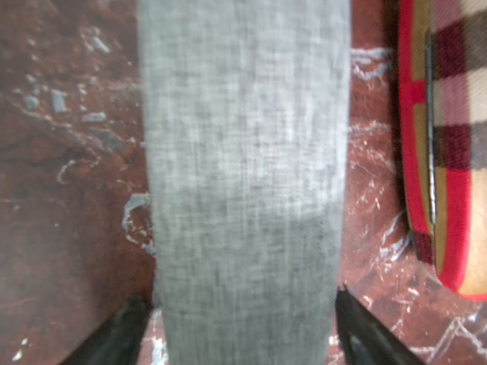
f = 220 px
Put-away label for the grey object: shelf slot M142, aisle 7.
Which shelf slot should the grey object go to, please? The grey object should go to shelf slot M142.
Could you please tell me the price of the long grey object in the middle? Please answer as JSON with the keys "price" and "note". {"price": null, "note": "The price can't be told from the photo."}
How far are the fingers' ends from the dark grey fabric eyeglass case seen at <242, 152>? 6.5 cm
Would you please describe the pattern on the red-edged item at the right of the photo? It has a plaid pattern of checks and stripes.
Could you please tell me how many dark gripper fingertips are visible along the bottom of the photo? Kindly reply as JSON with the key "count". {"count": 2}
